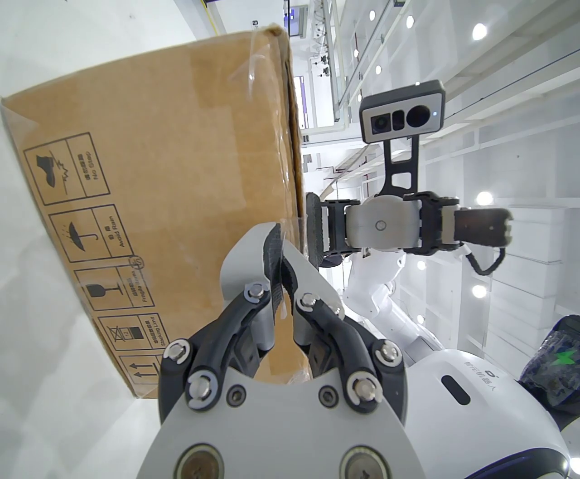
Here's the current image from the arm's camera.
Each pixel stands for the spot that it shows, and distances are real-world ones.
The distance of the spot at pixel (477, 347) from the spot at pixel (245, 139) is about 7.82 m.
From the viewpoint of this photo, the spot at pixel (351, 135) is 6.84 m away.
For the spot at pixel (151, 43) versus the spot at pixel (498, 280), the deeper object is the spot at pixel (498, 280).
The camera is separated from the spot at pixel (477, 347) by 5.34 m.
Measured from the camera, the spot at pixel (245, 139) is 0.11 m away.
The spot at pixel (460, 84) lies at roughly 4.37 m from the camera.
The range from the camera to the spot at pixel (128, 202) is 0.12 m.
